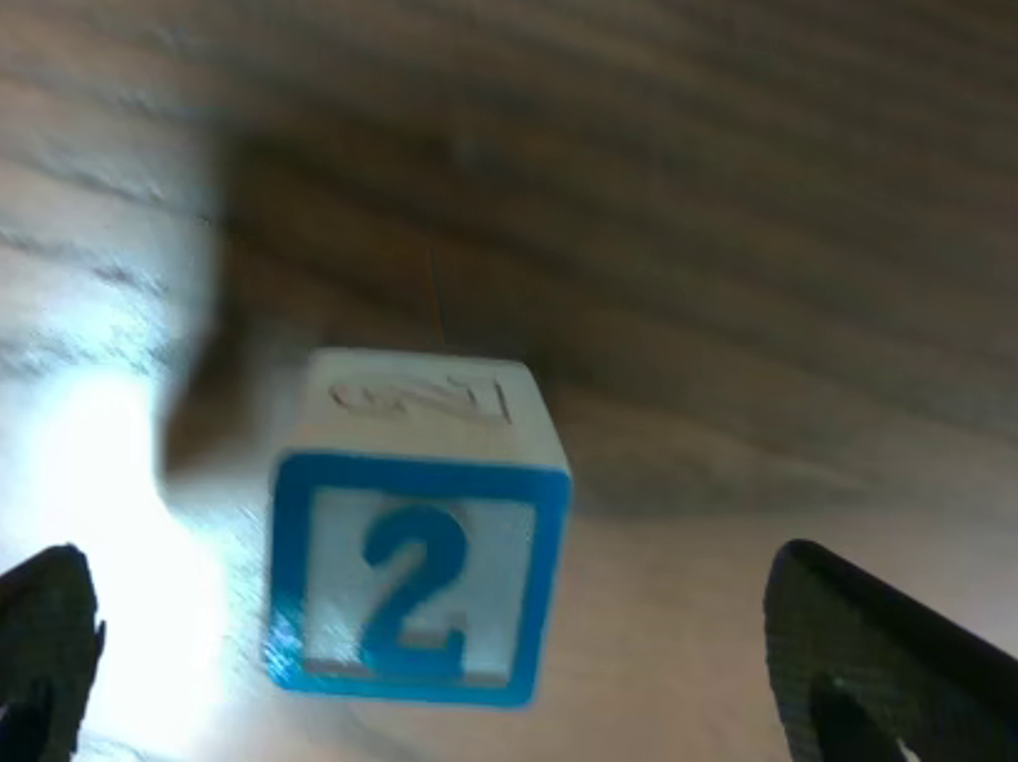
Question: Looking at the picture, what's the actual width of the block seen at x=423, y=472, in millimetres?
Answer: My estimate is 29 mm.

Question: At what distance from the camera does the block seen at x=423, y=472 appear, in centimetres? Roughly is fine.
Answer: Depth: 8 cm.

